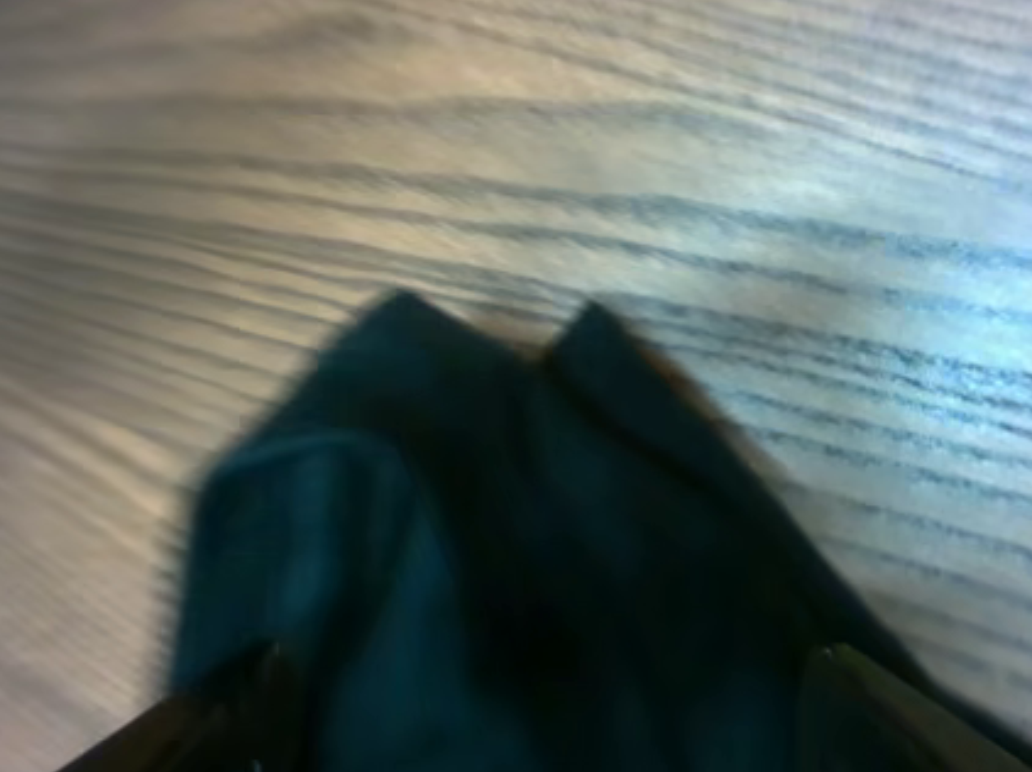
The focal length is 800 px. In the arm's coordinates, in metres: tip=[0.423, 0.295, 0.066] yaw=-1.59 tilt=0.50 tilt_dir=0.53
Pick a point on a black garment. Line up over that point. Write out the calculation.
Black garment: pixel (549, 602)
Spot straight below the gripper: (640, 562)
Gap right in the picture ≈ -0.019 m
Gap up in the picture ≈ -0.009 m
Picture right, in the arm's axes = (cos(yaw), sin(yaw)) = (cos(-1.59), sin(-1.59)) = (-0.019, -1.000)
Picture up, in the arm's axes = (-sin(yaw), cos(yaw)) = (1.000, -0.019)
Move = gap right × picture right + gap up × picture up = -0.019 × (-0.019, -1.000) + (-0.009) × (1.000, -0.019) = (-0.009, 0.019) m
Target = tip + move = (0.423, 0.295) + (-0.009, 0.019) = (0.414, 0.314) m
Distance to move = √((-0.009)² + 0.019²) = 0.021 m
Lined up before the move (within 0.02 m)? 0.021 ≥ 0.02, so no
